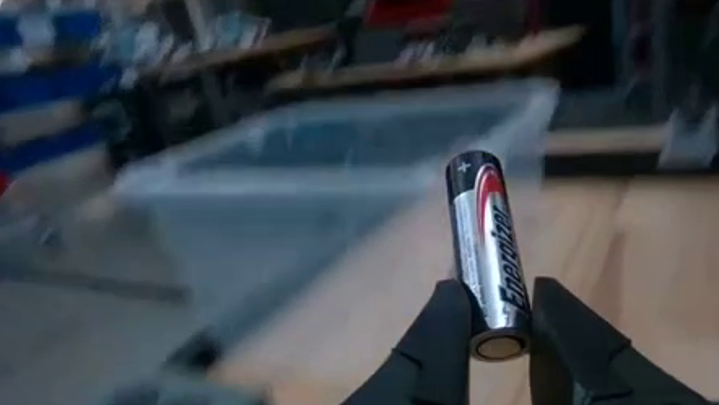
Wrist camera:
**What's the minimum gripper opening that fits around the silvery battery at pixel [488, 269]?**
about 0.5 inches

